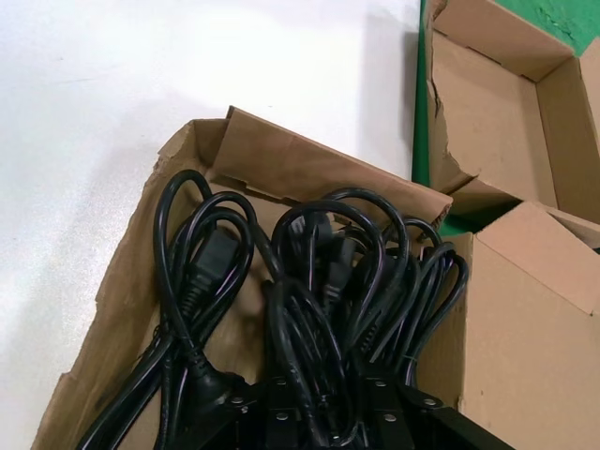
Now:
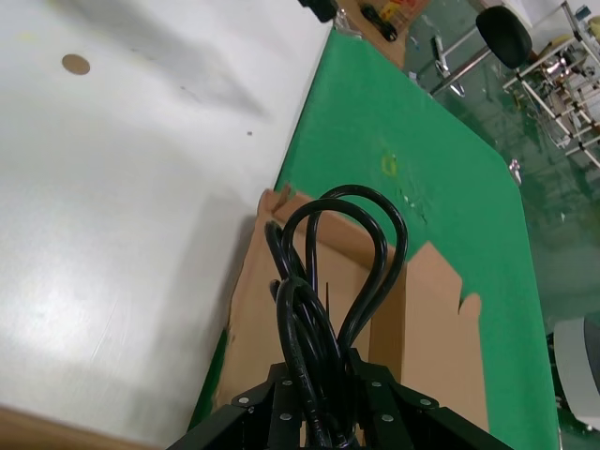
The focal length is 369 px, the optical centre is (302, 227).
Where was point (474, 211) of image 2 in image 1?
out of view
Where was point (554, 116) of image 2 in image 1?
out of view
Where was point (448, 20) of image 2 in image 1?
out of view
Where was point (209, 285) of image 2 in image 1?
[391, 90]
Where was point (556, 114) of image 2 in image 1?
out of view
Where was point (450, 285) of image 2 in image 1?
out of view
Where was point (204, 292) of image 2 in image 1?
[389, 95]
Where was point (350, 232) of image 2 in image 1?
[515, 28]
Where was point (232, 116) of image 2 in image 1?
out of view
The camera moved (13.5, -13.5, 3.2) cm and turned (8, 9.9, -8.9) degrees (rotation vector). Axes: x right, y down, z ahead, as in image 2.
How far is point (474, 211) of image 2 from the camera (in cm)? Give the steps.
Same point in image 1: out of view, so can't triangulate
Estimated depth: about 73.5 cm
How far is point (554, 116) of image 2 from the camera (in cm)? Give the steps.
Same point in image 1: out of view, so can't triangulate
Estimated depth: about 411.2 cm
